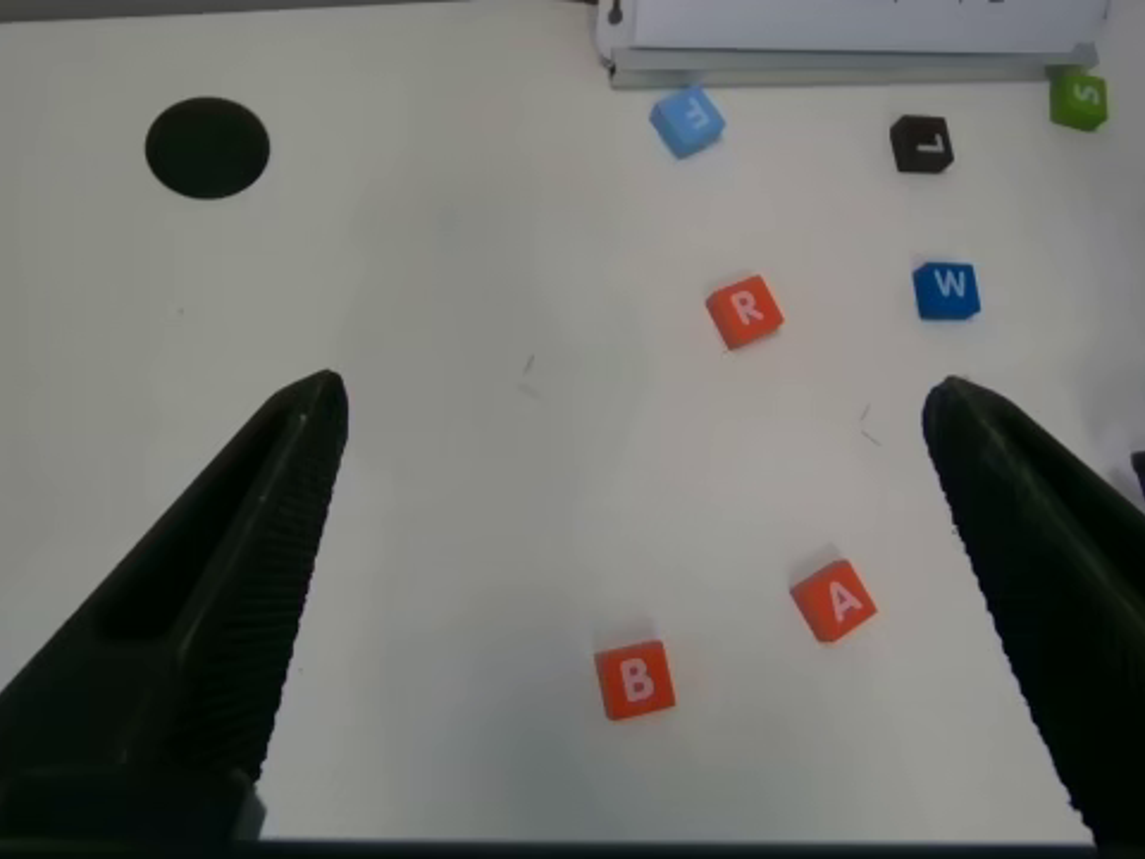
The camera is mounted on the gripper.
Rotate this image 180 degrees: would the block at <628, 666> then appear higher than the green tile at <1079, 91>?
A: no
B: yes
B
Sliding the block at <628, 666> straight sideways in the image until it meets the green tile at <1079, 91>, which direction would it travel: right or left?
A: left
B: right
B
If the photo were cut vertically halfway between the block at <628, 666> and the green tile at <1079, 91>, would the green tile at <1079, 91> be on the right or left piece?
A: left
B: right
B
